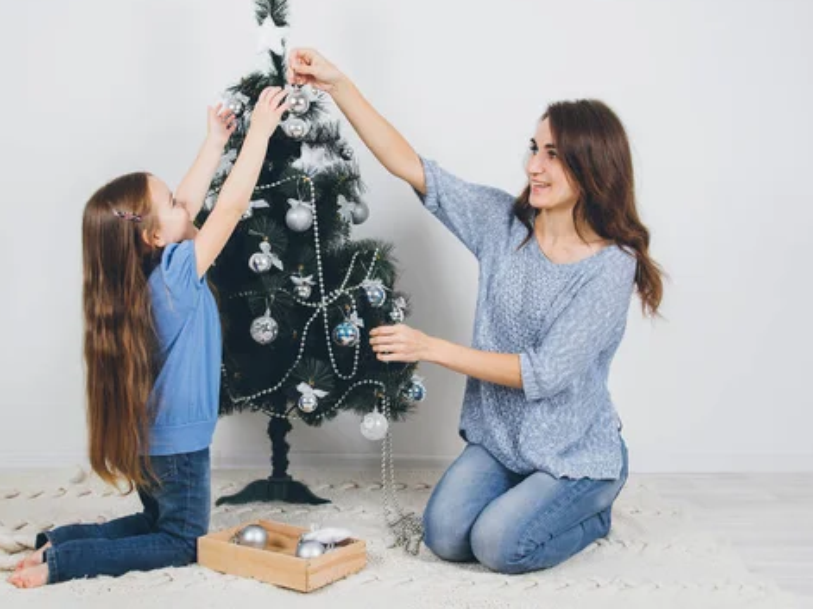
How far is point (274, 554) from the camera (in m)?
1.948
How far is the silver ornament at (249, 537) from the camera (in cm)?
201.8
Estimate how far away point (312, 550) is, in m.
1.943
